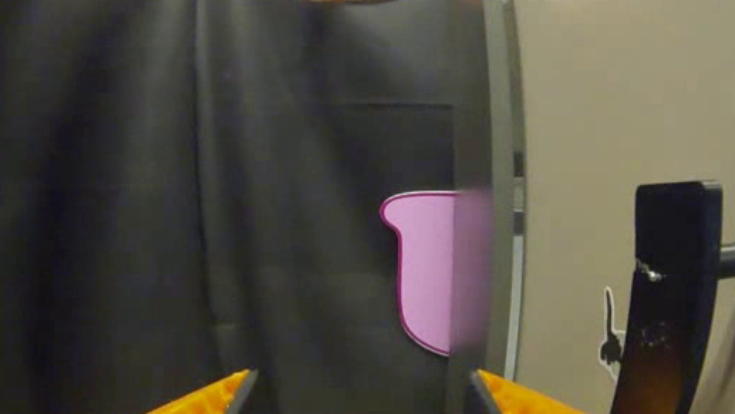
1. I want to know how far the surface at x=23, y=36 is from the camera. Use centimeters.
31.1 cm
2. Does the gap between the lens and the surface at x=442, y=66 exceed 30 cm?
yes
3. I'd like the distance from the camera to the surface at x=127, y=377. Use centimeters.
46.0 cm
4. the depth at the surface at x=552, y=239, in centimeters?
24.9 cm
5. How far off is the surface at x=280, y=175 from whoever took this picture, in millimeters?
659 mm
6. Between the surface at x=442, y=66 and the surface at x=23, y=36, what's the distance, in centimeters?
53.1 cm
